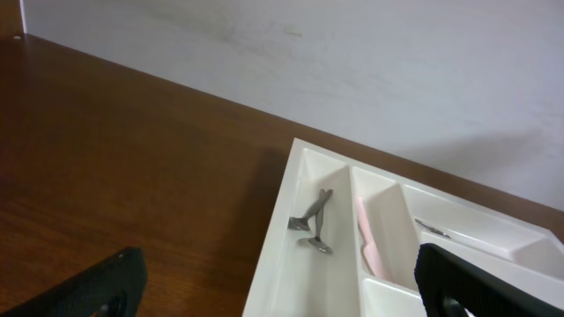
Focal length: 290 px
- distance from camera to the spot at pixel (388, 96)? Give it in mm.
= 586
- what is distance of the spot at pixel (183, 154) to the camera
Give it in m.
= 0.407
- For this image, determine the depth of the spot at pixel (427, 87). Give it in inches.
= 22.5
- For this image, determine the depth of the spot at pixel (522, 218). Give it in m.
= 0.575
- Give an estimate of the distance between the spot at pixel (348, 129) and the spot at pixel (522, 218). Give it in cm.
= 39.4
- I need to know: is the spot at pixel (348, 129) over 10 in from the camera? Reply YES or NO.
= YES.
